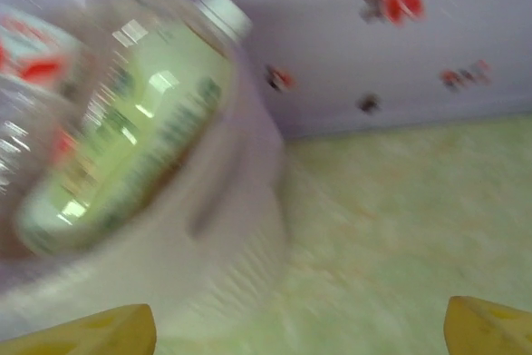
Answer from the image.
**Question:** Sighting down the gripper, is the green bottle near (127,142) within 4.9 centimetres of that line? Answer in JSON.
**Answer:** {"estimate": false}

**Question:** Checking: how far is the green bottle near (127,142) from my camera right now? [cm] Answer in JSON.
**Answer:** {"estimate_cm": 22.5}

